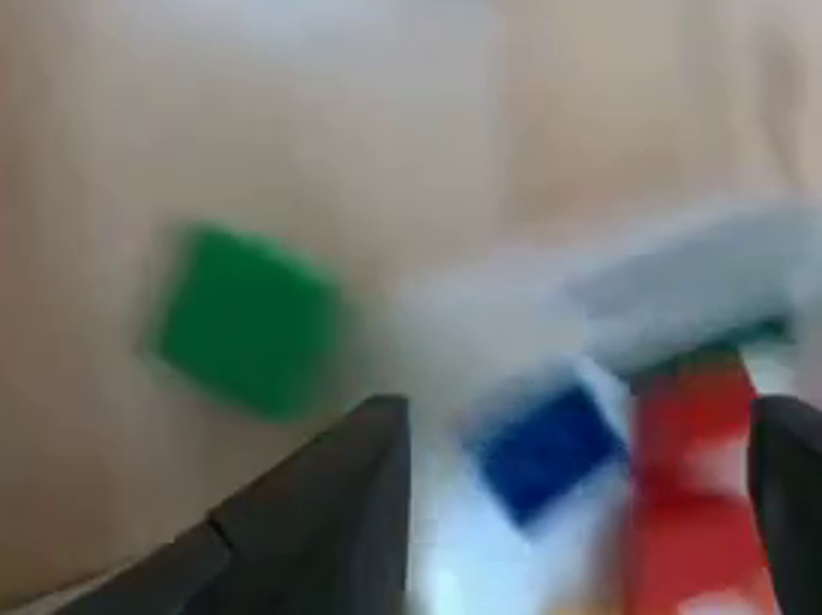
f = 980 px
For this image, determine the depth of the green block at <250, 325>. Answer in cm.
21.2
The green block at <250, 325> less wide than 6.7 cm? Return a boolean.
True
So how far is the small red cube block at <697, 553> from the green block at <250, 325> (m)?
0.130
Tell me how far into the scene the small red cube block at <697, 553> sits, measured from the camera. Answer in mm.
254
